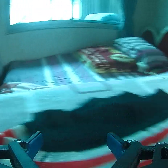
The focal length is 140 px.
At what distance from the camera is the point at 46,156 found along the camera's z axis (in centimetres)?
17.9

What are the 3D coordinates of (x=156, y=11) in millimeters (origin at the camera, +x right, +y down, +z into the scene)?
(1121, -1160, 1676)

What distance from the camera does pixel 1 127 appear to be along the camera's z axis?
229mm

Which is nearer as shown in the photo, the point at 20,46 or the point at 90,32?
the point at 20,46

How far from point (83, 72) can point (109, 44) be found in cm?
97.5

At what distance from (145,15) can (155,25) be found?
10.73 inches

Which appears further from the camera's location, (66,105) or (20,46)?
(20,46)

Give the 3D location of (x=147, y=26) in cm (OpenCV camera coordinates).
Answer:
(103.9, -97.5, 191.9)

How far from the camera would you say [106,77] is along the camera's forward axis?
1188mm

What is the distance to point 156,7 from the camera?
1651mm

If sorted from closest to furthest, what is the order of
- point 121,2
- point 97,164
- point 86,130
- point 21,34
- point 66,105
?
point 97,164
point 86,130
point 66,105
point 21,34
point 121,2

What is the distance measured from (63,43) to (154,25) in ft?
4.675

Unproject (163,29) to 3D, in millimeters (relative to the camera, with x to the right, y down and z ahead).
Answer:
(1164, -849, 1653)

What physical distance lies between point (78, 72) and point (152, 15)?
1.622 m

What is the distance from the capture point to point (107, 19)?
82.55 inches

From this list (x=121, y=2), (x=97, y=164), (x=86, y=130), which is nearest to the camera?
(x=97, y=164)

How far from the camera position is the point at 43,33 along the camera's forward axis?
1.566m

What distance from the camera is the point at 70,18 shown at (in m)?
1.690

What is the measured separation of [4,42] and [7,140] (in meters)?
1.582

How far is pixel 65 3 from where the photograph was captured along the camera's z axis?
162.4 cm

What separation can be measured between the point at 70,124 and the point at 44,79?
884 mm

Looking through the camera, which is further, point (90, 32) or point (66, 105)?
point (90, 32)
